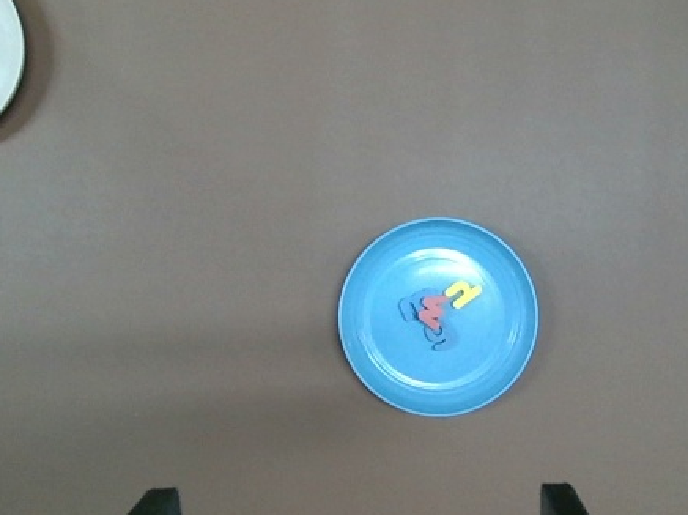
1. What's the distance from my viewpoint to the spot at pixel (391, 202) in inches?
24.6 inches
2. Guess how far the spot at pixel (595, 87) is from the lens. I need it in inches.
23.6 inches
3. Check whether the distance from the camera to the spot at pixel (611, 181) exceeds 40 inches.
nope
